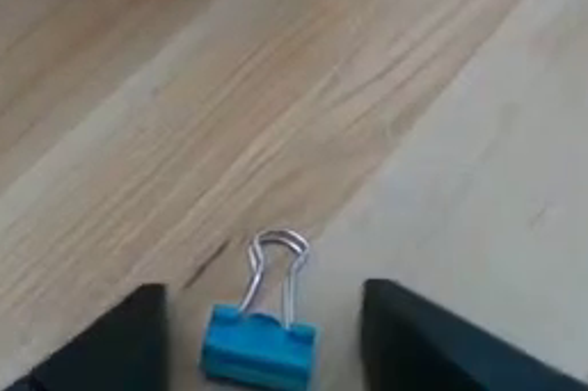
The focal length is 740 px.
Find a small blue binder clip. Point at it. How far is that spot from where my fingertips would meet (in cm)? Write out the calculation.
Where the fingertips would meet: pixel (270, 321), depth ≈ 11.0 cm
Small blue binder clip: pixel (259, 346), depth ≈ 9.1 cm
Forward = object depth − fingertip depth = 9.1 − 11.0 = -1.9 cm
Right of the fingertips ≈ -0.3 cm
Down from the fingertips ≈ 0.0 cm
Straight-line distance = √(forward² + right² + down²) = √((-1.9)² + (-0.3)² + 0.0²) = 1.9 cm
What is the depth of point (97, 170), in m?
0.103
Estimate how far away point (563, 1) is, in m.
0.114
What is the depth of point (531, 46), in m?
0.110
